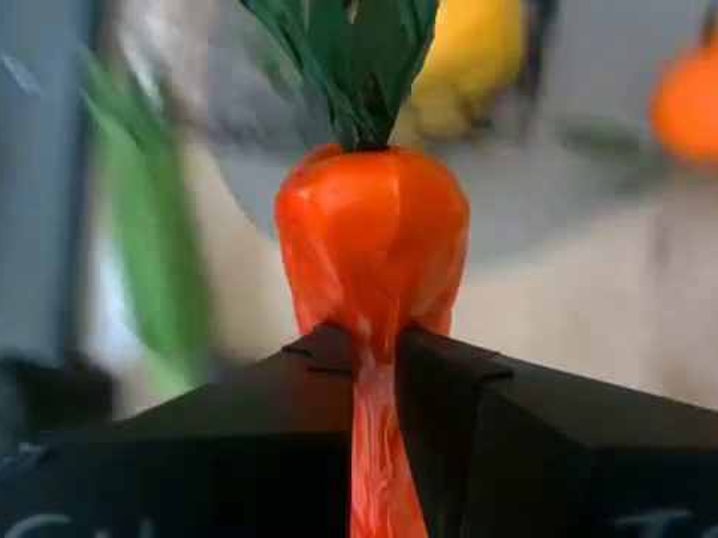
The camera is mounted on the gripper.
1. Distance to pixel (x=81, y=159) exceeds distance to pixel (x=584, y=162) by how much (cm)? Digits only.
21.8
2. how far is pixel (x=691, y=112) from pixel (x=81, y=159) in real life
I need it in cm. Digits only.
50.6
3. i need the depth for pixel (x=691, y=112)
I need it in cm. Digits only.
19.0
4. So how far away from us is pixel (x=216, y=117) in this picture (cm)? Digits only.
40.8
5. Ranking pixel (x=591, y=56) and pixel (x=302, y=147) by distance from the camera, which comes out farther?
pixel (x=302, y=147)
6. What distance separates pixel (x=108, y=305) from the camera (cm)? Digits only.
44.0
